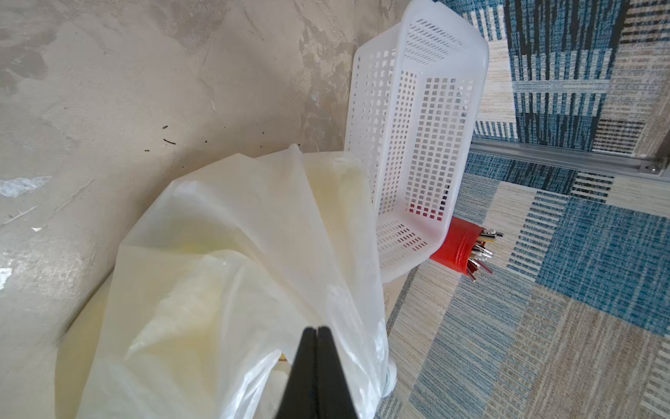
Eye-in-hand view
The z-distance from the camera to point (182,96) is 9.4 inches.
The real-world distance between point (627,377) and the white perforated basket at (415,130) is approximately 23.3 inches.
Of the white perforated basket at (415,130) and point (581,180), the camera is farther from point (581,180).
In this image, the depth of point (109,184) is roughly 8.6 inches.
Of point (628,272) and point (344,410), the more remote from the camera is point (628,272).
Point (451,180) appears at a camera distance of 20.3 inches.
